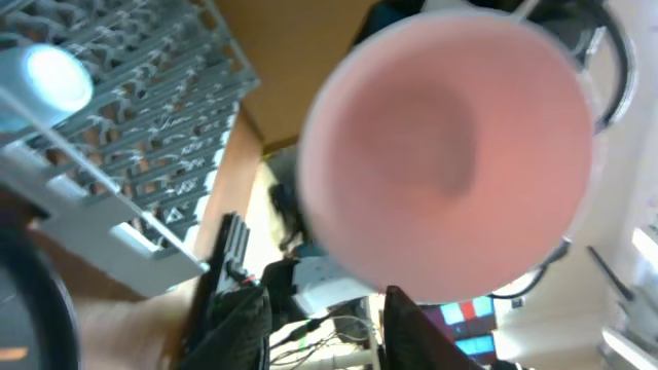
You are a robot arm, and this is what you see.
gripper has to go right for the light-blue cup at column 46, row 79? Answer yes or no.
no
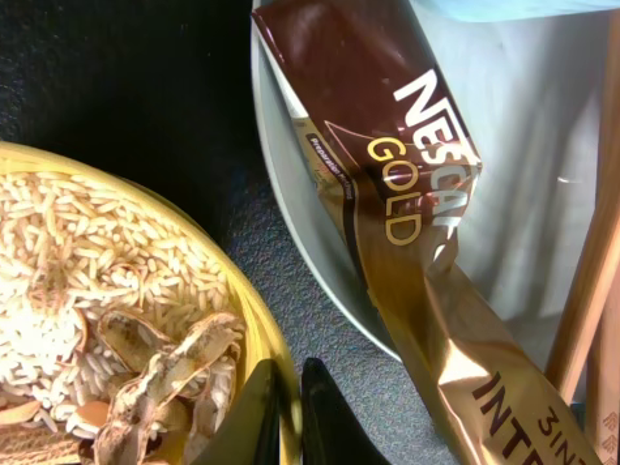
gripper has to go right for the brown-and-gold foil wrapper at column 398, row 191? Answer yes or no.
yes
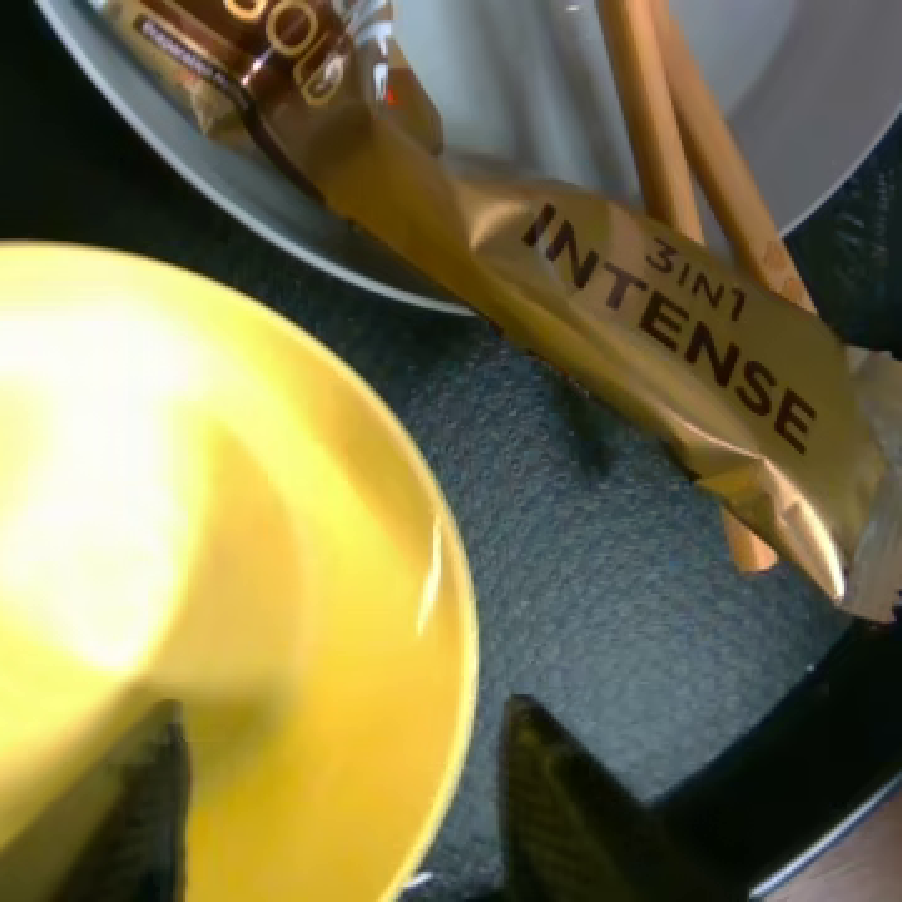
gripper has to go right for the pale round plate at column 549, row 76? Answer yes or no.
yes
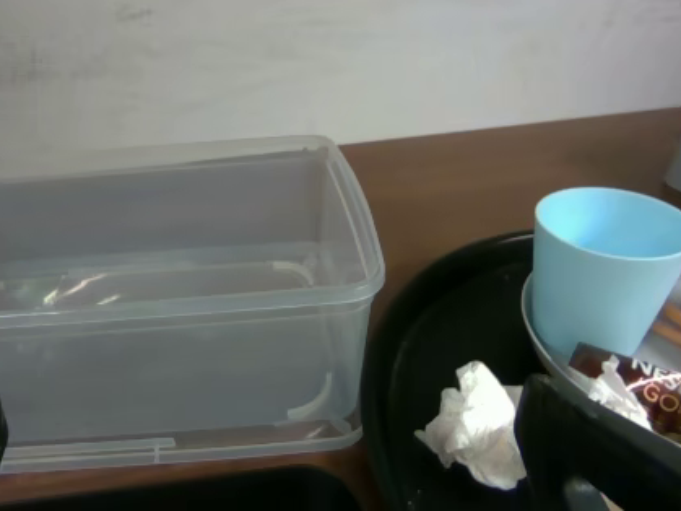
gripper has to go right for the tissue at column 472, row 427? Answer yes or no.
yes
